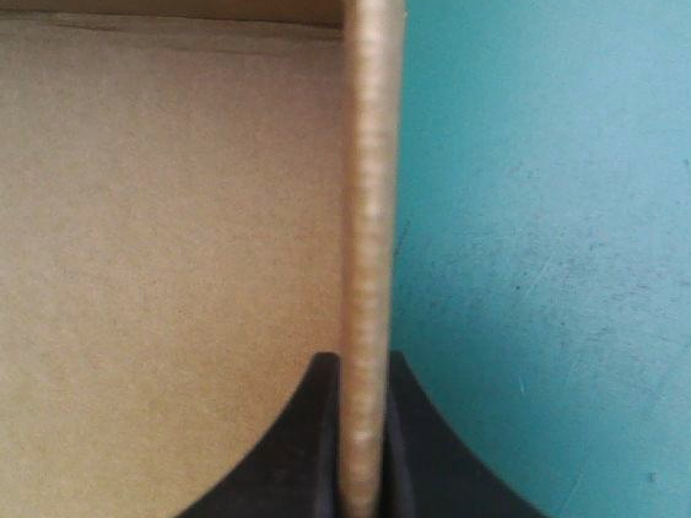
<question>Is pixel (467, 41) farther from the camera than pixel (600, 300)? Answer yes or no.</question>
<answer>Yes</answer>
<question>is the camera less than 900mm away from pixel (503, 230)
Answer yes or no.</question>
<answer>Yes</answer>
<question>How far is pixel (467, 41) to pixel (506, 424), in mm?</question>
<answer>It's about 247mm.</answer>
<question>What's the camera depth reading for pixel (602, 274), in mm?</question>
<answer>Somewhere near 344mm.</answer>
